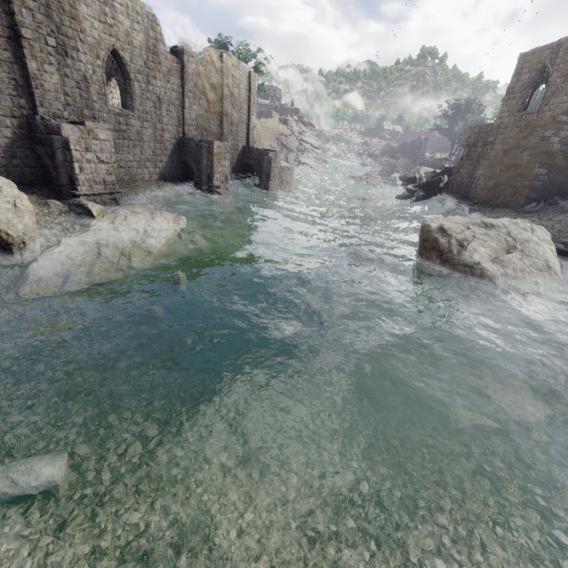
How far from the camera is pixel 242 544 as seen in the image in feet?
14.4

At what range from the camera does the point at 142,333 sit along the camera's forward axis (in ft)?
26.7

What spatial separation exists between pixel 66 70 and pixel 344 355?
1861cm

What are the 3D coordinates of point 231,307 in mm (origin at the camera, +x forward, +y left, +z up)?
(10133, 1884, -839)

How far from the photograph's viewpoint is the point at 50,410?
5.70m

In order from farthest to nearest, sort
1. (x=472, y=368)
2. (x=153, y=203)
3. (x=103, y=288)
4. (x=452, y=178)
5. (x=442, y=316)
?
(x=452, y=178), (x=153, y=203), (x=442, y=316), (x=103, y=288), (x=472, y=368)

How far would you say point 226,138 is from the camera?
26125mm

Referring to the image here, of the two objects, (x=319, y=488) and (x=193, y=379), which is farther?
(x=193, y=379)

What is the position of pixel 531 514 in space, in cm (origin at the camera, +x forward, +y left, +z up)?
(512, -445, -415)

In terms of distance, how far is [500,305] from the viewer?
36.3ft

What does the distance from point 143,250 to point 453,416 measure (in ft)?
37.4

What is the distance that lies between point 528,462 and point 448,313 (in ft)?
19.3

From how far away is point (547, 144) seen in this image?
66.5 ft

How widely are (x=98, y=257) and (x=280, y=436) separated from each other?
8742 millimetres

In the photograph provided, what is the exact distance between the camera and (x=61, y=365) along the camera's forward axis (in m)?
6.70

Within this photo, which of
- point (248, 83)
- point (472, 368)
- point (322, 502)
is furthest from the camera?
point (248, 83)

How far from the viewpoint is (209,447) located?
568 centimetres

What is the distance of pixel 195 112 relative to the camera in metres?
22.0

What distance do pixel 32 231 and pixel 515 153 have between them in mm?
31141

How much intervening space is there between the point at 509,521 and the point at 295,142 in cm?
6639

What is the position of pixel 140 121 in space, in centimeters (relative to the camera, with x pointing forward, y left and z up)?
(1825, 921, 1047)

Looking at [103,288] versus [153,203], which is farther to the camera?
[153,203]

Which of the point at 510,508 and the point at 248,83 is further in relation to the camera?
the point at 248,83
